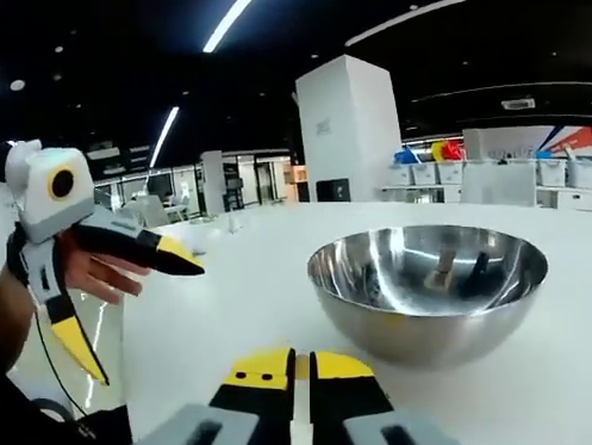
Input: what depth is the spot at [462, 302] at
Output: 0.179 m
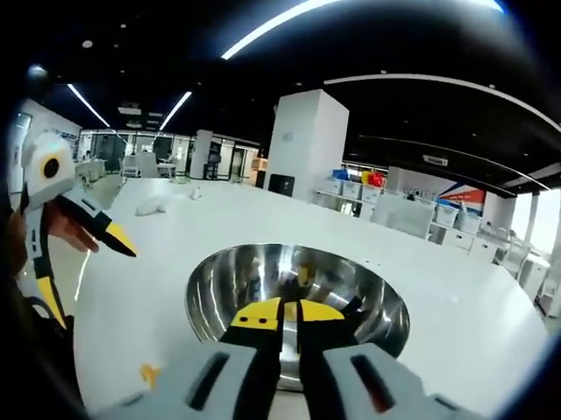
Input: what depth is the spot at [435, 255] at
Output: 0.568 m
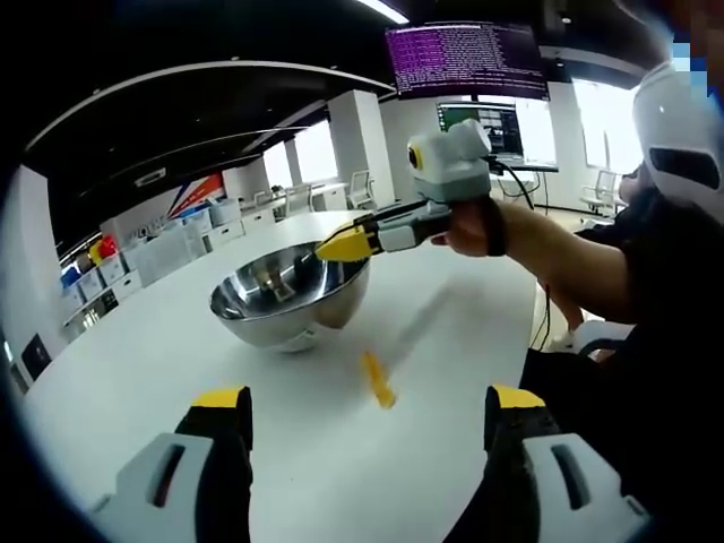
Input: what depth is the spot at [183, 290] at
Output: 0.564 m
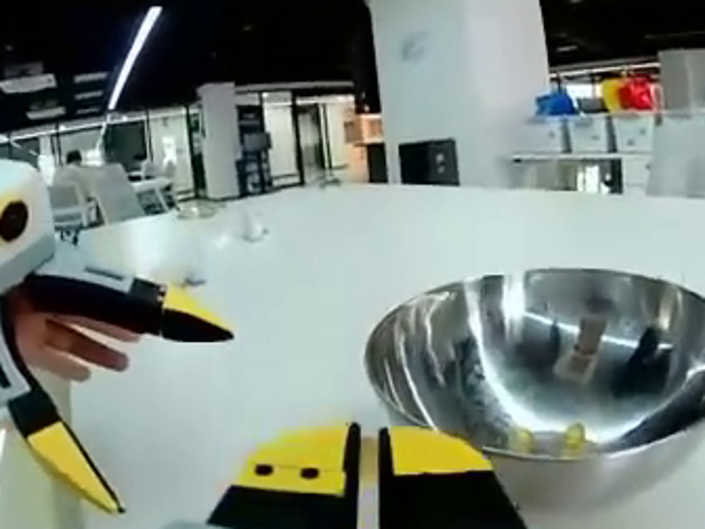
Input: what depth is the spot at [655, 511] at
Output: 0.170 m
